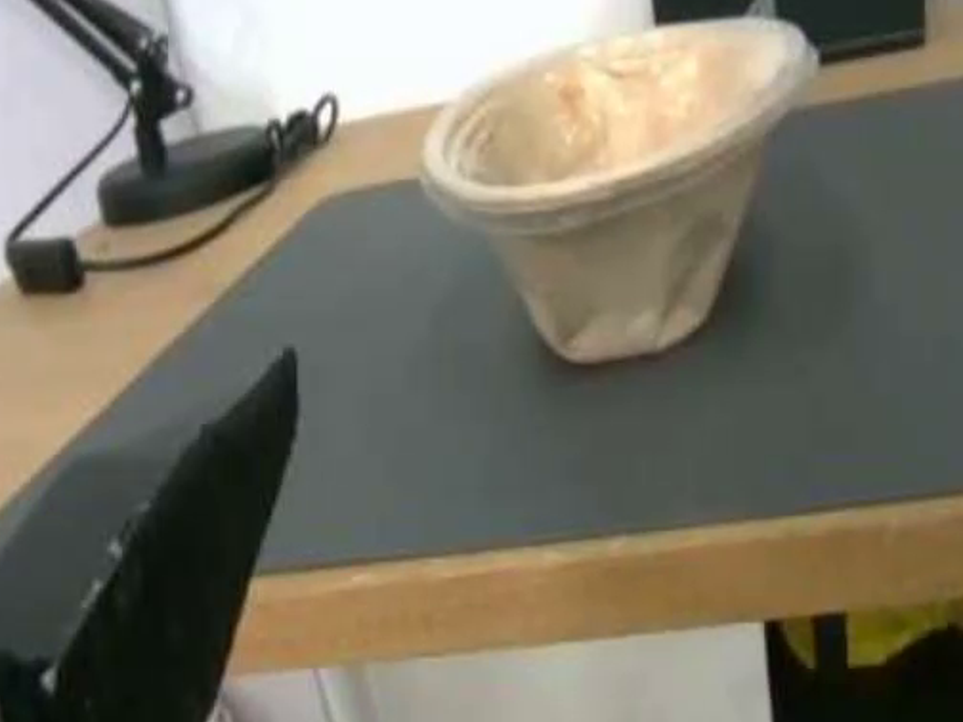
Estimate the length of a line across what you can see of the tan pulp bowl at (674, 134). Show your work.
Physical size ≈ 14.4 cm
Opposite edges: (506, 269), (802, 33)
Apparent size = √((802 - 506)² + (269 - 33)²) = 379 px
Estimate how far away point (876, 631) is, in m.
1.271
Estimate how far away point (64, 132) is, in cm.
93.7
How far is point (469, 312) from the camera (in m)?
0.431
